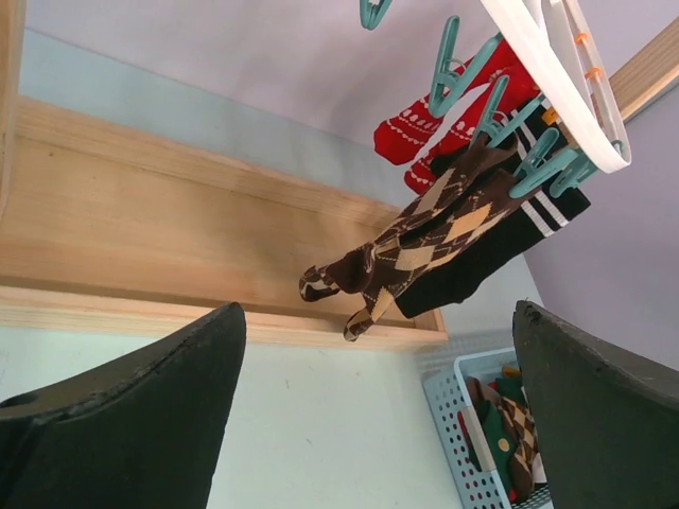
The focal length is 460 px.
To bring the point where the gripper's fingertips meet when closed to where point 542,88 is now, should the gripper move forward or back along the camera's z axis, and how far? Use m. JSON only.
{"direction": "forward", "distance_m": 0.114}

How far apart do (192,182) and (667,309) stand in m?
0.854

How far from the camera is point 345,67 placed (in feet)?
2.406

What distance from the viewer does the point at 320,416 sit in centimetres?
55.2

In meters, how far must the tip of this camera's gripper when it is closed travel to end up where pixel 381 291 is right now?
0.300

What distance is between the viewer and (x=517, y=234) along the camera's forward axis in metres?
0.468

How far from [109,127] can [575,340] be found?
0.576 meters

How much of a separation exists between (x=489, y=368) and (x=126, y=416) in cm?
73.6

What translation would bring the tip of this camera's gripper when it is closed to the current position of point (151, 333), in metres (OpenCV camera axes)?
(-0.201, 0.062, 0.329)

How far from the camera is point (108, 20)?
620 mm

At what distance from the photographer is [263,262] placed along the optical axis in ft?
2.028

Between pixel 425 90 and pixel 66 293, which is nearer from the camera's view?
pixel 66 293

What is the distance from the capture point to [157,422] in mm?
95

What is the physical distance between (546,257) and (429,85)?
0.511 meters

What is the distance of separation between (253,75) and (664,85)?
0.558 m

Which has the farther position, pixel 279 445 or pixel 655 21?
pixel 655 21

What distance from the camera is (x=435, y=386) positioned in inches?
24.85

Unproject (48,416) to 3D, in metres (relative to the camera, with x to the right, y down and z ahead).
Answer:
(-0.040, 0.022, 0.066)

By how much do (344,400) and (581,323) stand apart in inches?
24.81

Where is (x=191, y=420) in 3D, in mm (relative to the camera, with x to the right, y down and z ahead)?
(-35, 39, 111)

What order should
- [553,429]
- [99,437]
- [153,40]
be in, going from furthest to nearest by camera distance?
[153,40]
[553,429]
[99,437]

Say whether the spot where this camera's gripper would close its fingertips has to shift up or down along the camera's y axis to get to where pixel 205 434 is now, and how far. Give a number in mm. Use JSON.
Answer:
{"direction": "down", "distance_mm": 27}

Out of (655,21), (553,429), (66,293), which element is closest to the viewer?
(553,429)

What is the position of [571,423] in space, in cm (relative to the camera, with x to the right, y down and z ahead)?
(5.2, 3.8, 9.8)

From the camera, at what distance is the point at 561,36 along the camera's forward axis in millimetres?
335

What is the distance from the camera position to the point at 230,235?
61.0 centimetres

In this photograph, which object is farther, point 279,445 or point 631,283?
point 631,283
